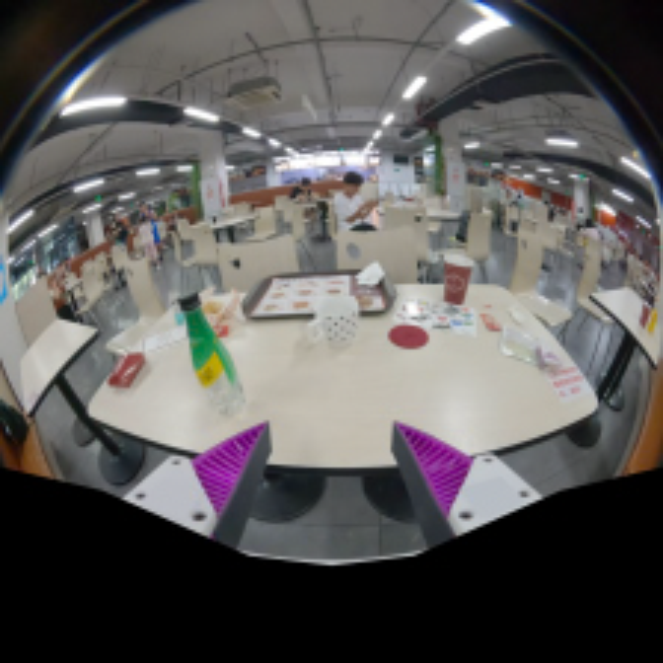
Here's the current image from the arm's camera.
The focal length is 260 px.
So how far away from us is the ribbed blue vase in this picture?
not visible

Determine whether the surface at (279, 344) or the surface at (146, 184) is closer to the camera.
the surface at (279, 344)

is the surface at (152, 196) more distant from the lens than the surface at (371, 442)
yes

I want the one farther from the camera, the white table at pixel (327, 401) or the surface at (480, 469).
the white table at pixel (327, 401)

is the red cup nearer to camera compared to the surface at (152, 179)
yes

